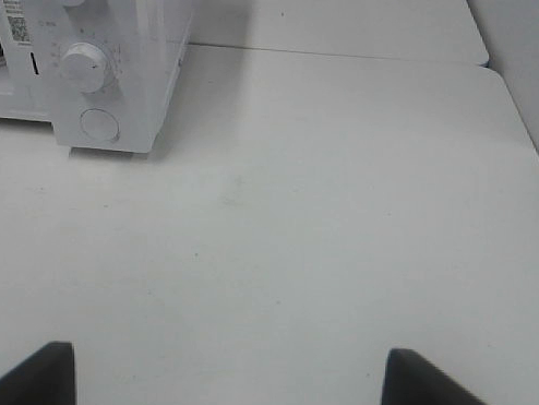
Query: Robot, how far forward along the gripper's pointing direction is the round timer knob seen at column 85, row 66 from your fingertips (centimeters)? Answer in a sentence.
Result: Along the tool axis, the round timer knob seen at column 85, row 66 sits beyond the tool tip by 36.7 centimeters.
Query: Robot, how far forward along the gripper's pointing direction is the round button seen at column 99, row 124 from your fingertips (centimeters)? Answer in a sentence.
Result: Along the tool axis, the round button seen at column 99, row 124 sits beyond the tool tip by 41.2 centimeters.
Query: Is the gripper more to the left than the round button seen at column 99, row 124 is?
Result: No.
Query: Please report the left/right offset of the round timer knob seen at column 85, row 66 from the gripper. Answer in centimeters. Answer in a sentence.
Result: Measured left/right from the fingertips, the round timer knob seen at column 85, row 66 sits 11.4 centimeters to the left.
